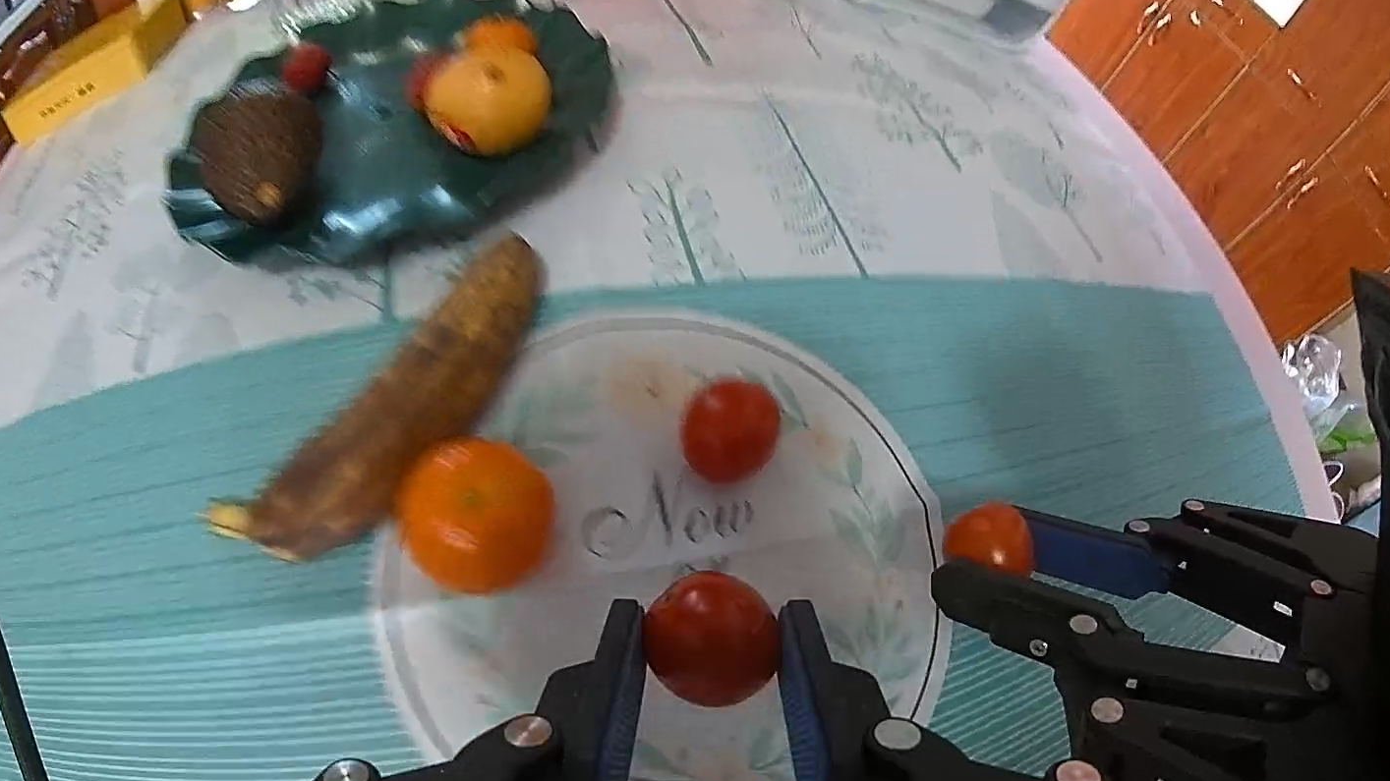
From the camera's spot, on which side of the small orange near (472, 508) should I tell someone to look for the larger tomato near (713, 641), right or left?
Right
For the part of the dark green leaf-shaped plate near (390, 176) to be deleted by the crop, which half of the frame should be trimmed off, left or right?
Left
Where should a robot be, right or left of the small orange near (472, 508), to push it away from the side edge of the picture it's nearest?
Left
Where, right or left, would the dark green leaf-shaped plate near (390, 176) be in a left-right mirrored copy of the picture?
Right
